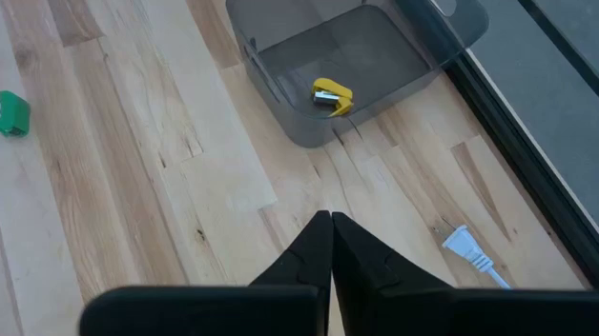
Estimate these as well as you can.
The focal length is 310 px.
(1) Using depth, how far is point [188, 157] from point [126, 55]?
Solution: 13.2cm
(2) What's the depth of point [559, 41] in this frame?
Solution: 149.6cm
(3) Between point [140, 252] and point [568, 272], how far is it?
Solution: 38.6cm
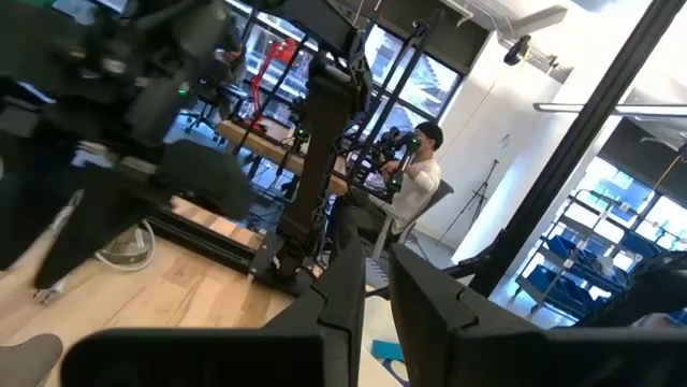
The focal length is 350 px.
(4) Using depth, how far is point [470, 138] from point [199, 277]?
Solution: 411.4cm
(5) What's the depth of point [536, 291] in this frame?
Solution: 399.0cm
(6) Between point [576, 44] and point [536, 291], how far is it?
Solution: 267.6cm
